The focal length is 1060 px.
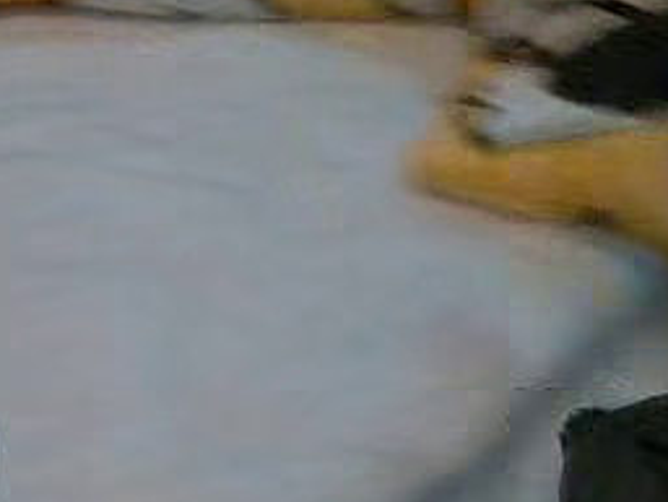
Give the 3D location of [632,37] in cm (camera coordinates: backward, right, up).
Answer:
(-41.8, 10.8, 7.7)

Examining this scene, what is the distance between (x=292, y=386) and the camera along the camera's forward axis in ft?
1.225

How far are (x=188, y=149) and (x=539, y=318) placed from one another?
0.173 m

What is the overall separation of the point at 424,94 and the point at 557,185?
0.096 m

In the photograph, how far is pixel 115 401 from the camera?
37.1 cm

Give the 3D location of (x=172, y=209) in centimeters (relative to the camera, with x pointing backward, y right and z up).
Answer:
(-44.4, -6.8, 1.7)

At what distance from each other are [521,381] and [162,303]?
0.135 m

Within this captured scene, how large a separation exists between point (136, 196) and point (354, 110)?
0.106 metres

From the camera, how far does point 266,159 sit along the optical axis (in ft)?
1.527

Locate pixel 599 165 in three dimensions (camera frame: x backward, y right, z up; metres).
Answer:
(-0.414, 0.096, 0.030)

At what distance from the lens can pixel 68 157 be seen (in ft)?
1.563

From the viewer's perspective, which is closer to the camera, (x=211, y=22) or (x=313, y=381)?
(x=313, y=381)

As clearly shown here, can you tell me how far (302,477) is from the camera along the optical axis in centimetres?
34.7

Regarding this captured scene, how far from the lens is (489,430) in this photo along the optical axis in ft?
1.208

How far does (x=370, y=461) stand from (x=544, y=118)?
0.509 feet

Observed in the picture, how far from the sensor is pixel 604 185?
1.356ft

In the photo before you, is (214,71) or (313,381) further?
(214,71)

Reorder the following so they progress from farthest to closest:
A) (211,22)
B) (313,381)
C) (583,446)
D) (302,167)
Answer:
(211,22) > (302,167) > (313,381) > (583,446)

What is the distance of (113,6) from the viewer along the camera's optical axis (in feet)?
1.826

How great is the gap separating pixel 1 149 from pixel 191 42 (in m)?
0.115

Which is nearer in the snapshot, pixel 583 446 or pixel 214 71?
pixel 583 446

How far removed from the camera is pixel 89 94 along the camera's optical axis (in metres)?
0.511

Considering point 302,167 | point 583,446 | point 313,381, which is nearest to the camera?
point 583,446
